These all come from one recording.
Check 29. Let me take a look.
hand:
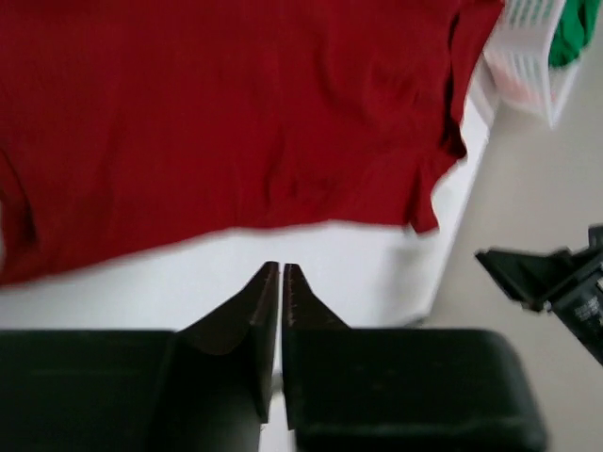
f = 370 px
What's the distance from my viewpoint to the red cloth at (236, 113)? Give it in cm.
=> 24.6
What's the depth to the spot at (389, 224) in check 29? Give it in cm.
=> 49.7
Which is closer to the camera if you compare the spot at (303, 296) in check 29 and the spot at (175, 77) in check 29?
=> spot at (303, 296) in check 29
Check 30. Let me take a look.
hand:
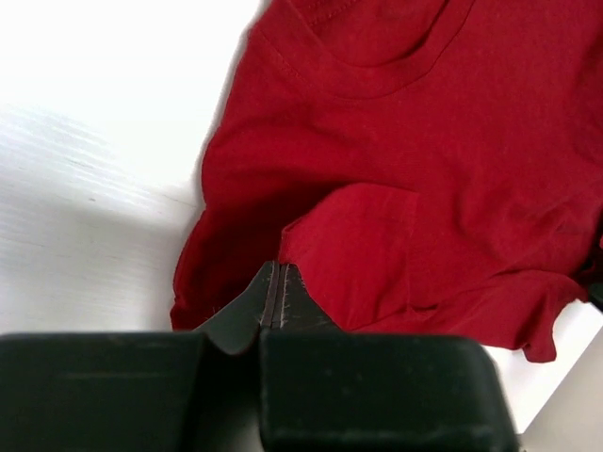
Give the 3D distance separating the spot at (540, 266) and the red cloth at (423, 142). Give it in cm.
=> 28.3
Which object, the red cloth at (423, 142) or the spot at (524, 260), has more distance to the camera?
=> spot at (524, 260)
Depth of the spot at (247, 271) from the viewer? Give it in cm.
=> 23.2
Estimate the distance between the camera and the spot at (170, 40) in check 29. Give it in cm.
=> 19.8
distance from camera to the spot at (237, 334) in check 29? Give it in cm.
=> 7.7
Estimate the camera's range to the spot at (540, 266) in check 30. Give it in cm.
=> 43.4
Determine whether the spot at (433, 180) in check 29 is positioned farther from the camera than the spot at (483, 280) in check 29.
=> No
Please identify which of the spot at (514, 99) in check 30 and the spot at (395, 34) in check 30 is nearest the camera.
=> spot at (395, 34) in check 30
